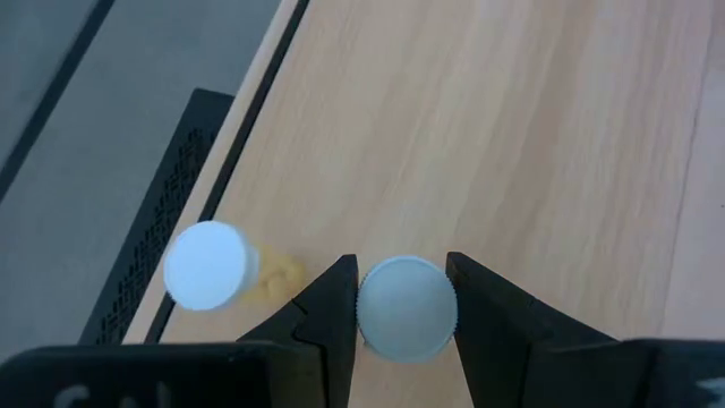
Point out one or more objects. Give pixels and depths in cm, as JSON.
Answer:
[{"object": "white-capped bottle", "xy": [407, 308], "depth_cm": 9.1}, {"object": "shelf", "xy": [476, 126], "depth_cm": 17.4}]

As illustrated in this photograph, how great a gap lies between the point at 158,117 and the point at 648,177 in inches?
57.33

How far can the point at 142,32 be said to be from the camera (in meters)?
1.398

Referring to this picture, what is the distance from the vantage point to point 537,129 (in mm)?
169

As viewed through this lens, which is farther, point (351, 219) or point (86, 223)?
point (86, 223)

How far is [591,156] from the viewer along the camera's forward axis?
0.163 metres

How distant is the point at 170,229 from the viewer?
1.765 feet

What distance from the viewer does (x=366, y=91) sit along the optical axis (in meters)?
0.186

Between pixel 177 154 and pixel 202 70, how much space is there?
2.953 feet

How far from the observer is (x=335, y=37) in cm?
19.6

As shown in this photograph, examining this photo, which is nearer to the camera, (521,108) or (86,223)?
(521,108)

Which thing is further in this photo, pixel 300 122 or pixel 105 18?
pixel 105 18

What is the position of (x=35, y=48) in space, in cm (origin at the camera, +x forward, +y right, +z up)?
(145.4, -132.0, 63.8)

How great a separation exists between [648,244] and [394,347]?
0.419ft

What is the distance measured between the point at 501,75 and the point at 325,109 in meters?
0.088

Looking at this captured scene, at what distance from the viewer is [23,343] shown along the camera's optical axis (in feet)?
3.787

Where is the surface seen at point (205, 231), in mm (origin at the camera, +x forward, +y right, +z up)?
(108, -47, -7)

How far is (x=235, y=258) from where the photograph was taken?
10.6 cm
